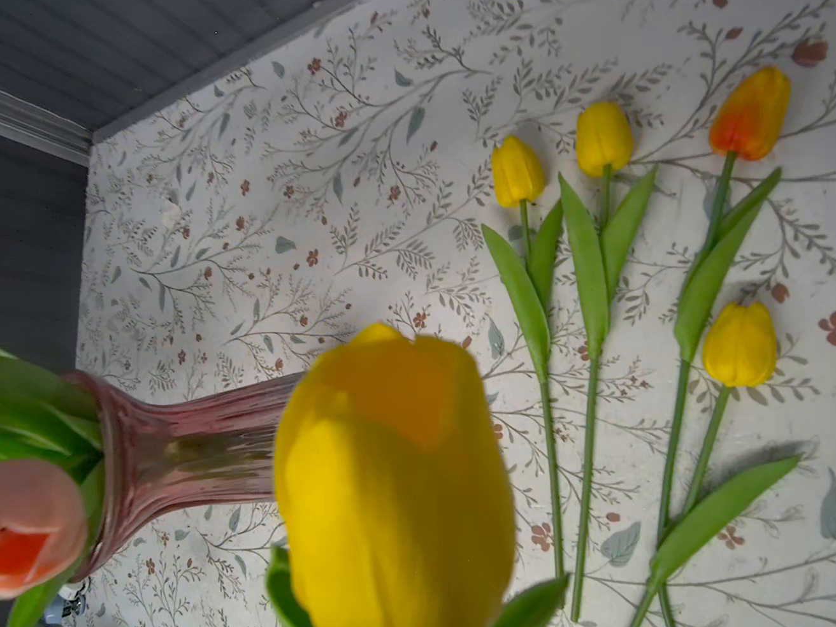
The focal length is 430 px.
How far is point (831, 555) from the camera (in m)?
0.229
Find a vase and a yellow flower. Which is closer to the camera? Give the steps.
Vase: at (189, 454), depth ≈ 25.4 cm
Yellow flower: at (741, 340), depth ≈ 23.1 cm
Depths: 23.1 < 25.4
Answer: yellow flower
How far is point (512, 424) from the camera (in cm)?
32.0
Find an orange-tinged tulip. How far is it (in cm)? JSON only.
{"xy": [745, 130], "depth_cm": 23.1}
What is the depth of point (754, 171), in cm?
25.5
